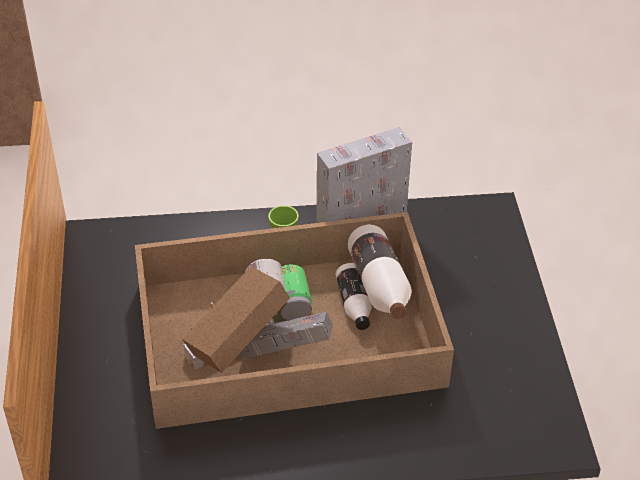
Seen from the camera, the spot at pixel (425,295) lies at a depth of 2.56 meters.
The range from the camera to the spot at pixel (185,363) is 2.54 meters.
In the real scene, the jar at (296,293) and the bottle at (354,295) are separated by 0.12 meters, point to point.
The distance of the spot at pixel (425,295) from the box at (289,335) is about 0.31 meters.
